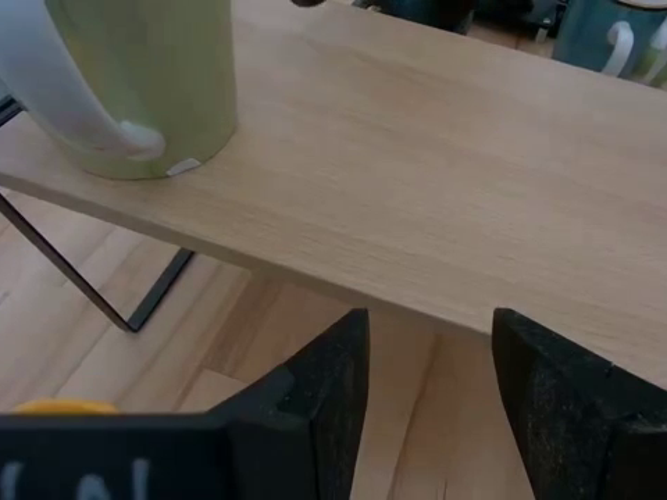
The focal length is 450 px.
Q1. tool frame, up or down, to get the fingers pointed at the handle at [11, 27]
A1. Up

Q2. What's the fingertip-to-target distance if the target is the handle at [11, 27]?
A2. Around 11.5 cm

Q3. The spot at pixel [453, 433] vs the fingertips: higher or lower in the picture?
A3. Lower

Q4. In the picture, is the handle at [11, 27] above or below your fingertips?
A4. Above

